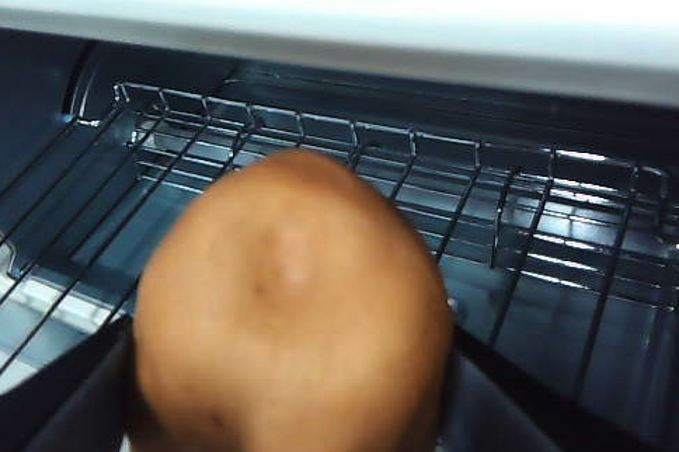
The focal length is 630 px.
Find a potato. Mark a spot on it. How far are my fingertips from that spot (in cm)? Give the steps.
Where the fingertips would meet: at (289, 330), depth ≈ 13.4 cm
Potato: at (288, 351), depth ≈ 9.4 cm
Ahead = object depth - fingertip depth = 9.4 - 13.4 = -4.0 cm
Right of the fingertips ≈ 0.0 cm
Down from the fingertips ≈ -0.4 cm
Total distance = sqrt(ahead^2 + right^2 + down^2) = sqrt((-4.0)^2 + 0.0^2 + (-0.4)^2) = 4.0 cm
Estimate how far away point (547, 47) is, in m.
0.07
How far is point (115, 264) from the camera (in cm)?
28.4
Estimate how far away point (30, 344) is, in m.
0.26
